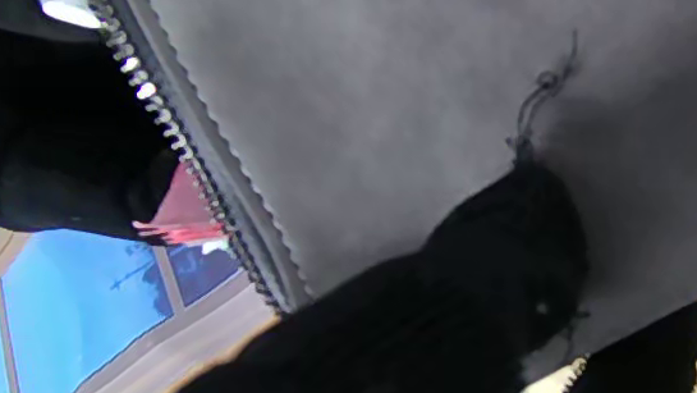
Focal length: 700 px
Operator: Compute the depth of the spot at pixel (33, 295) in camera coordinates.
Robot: Somewhere near 882 millimetres.
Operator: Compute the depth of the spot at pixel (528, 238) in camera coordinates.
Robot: Somewhere near 99 millimetres.
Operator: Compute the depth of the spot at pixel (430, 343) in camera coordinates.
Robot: Somewhere near 79 millimetres.
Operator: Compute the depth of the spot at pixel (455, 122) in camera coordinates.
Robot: Somewhere near 131 millimetres.
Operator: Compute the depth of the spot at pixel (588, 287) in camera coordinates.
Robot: Somewhere near 118 millimetres.
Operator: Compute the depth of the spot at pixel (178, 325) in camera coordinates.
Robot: Somewhere near 708 millimetres.
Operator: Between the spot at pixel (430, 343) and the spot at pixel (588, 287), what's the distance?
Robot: It comes to 51 millimetres.
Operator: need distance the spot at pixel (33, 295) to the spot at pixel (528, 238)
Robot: Around 872 millimetres.
